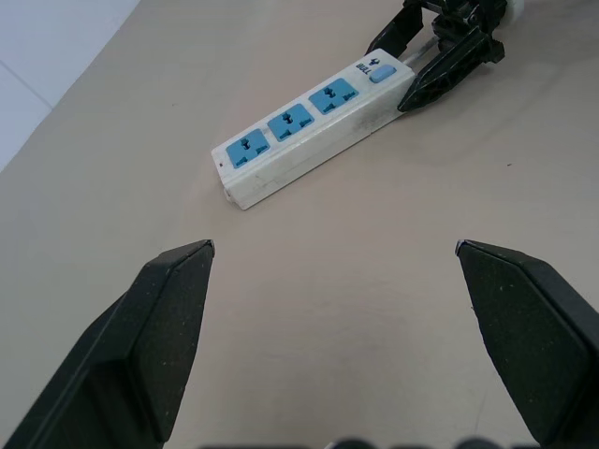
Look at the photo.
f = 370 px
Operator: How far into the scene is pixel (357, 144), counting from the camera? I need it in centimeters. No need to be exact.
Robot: 32
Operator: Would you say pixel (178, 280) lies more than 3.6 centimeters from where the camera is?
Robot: Yes
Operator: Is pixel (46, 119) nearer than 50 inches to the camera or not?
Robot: Yes
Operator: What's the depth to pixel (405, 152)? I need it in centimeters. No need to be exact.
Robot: 29
